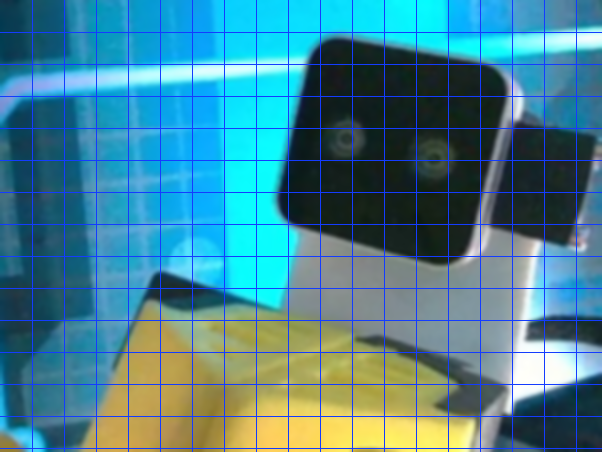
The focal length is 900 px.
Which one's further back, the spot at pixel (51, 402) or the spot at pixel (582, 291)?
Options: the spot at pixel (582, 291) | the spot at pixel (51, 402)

the spot at pixel (582, 291)

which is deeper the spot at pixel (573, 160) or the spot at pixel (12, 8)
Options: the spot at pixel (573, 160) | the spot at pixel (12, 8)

the spot at pixel (12, 8)

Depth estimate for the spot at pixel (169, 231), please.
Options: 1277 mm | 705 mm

705 mm

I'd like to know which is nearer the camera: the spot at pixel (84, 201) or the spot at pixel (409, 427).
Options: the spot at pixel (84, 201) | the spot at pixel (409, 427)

the spot at pixel (409, 427)

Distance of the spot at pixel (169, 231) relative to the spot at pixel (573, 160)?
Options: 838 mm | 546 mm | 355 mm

546 mm

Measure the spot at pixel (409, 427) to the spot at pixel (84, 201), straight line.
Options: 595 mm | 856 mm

595 mm

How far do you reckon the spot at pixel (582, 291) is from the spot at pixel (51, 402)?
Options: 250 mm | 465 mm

465 mm

